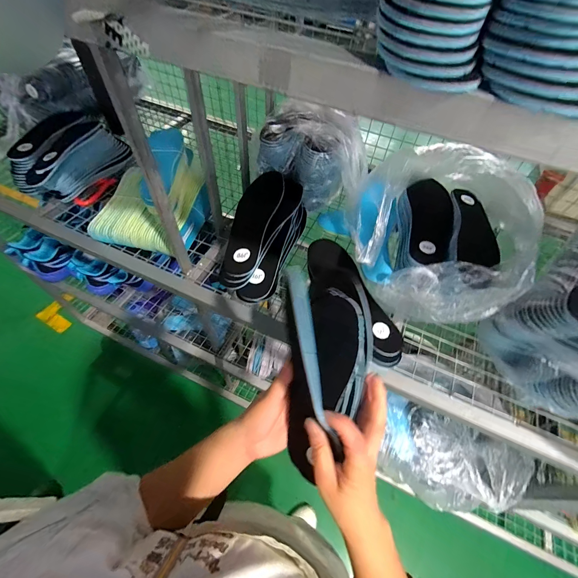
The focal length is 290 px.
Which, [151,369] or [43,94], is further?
[151,369]

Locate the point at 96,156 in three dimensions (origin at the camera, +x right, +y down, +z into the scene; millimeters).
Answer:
(-417, -287, 630)

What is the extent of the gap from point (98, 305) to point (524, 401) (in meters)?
1.055

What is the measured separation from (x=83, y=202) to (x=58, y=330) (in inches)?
43.06

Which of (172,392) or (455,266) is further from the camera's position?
(172,392)

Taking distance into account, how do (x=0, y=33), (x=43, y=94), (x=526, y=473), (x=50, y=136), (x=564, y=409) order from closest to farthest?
(x=564, y=409)
(x=526, y=473)
(x=50, y=136)
(x=43, y=94)
(x=0, y=33)

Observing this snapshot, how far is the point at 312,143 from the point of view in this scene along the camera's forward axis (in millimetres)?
533

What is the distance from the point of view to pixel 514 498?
570 mm

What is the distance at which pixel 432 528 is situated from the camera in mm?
1086

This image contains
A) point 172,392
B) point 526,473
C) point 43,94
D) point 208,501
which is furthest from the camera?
point 172,392

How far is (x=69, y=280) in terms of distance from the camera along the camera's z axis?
0.907 m

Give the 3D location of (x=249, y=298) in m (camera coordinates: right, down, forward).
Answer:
(-0.062, 0.014, 0.456)

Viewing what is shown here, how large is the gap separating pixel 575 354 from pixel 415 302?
199mm

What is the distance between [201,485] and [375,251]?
0.400 meters

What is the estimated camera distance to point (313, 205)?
2.039ft

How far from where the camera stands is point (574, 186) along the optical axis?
0.471 metres

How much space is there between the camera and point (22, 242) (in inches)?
35.50

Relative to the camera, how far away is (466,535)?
1.056 meters

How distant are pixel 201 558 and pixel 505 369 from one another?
1.511ft

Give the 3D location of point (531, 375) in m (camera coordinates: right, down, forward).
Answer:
(0.332, 0.118, 0.399)

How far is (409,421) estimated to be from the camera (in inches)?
26.86

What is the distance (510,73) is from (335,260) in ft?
1.315

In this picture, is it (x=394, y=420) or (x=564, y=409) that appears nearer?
(x=564, y=409)
